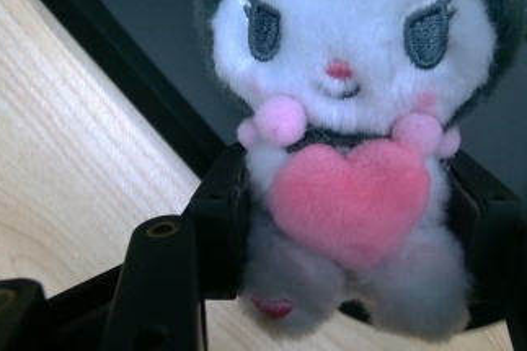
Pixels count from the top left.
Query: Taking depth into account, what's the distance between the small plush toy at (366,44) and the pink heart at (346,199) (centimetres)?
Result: Roughly 3.0 cm.
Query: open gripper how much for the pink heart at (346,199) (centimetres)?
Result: Roughly 2.8 cm.
